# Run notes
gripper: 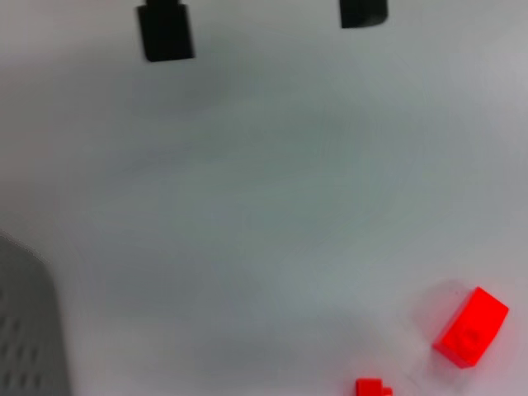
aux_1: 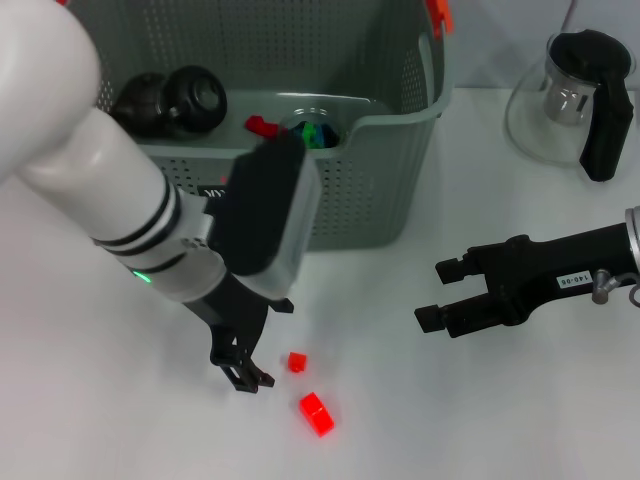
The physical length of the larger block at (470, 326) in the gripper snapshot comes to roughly 3 cm.
